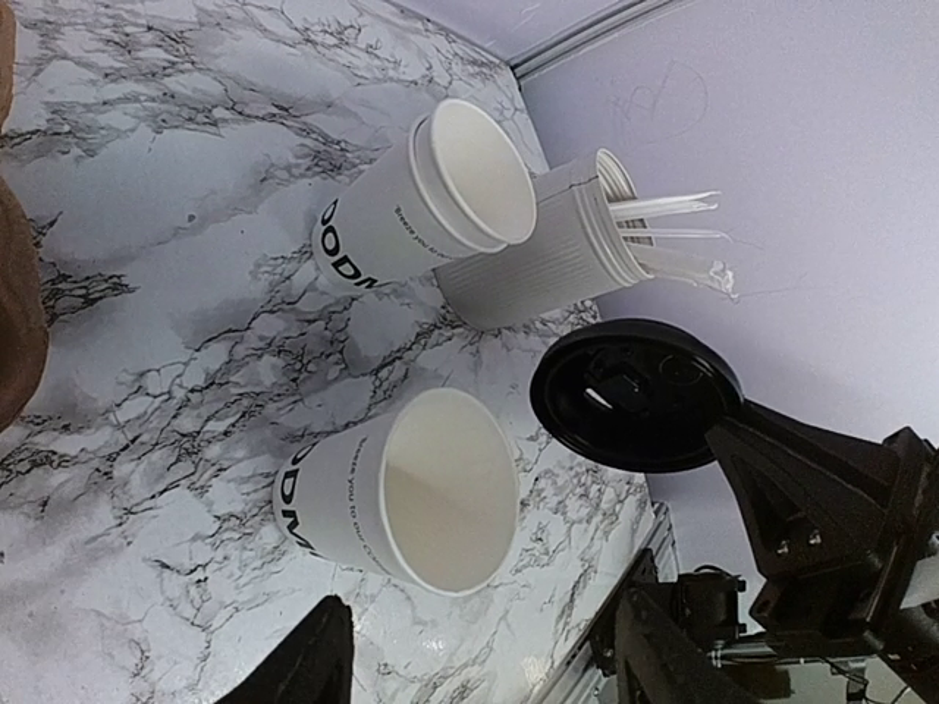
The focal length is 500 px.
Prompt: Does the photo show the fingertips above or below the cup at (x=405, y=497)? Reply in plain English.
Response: In the photo, the fingertips are below the cup at (x=405, y=497).

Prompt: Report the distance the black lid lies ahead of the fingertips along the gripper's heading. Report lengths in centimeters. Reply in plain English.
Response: The black lid is 11.5 centimeters ahead.

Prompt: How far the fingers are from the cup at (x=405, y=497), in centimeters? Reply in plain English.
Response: About 18.3 centimeters straight-line.

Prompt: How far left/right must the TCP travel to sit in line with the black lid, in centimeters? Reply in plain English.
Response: Close to 6.3 centimeters right.

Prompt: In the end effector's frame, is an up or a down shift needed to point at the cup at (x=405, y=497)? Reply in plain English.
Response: Shift down.

